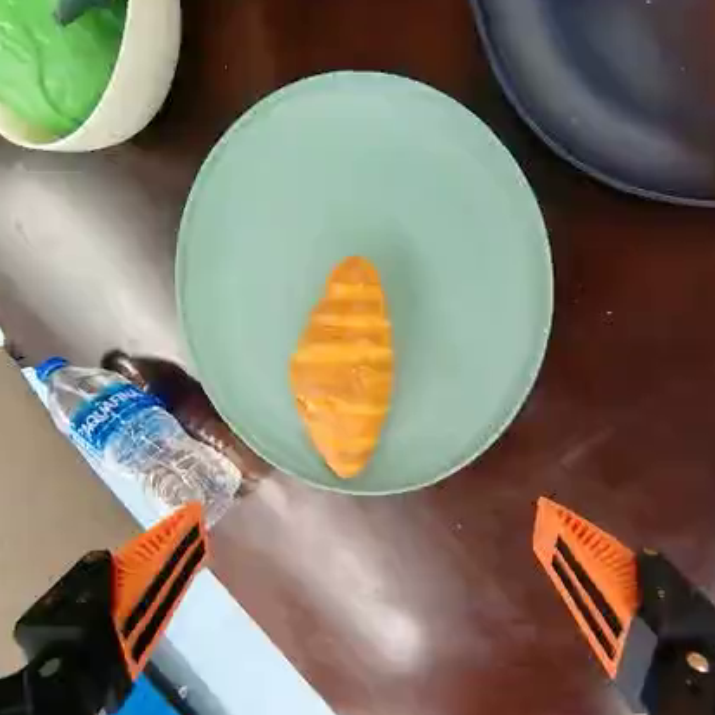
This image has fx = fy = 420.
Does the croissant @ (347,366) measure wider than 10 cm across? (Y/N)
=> N.
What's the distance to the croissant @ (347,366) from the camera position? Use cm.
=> Roughly 25 cm from the viewpoint.
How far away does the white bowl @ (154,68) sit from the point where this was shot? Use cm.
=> The white bowl @ (154,68) sits about 25 cm away.
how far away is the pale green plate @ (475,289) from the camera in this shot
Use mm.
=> Around 245 mm.
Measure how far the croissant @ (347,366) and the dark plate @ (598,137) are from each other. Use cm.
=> Around 17 cm, point to point.
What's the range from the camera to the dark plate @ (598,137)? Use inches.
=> It's about 8 in away.
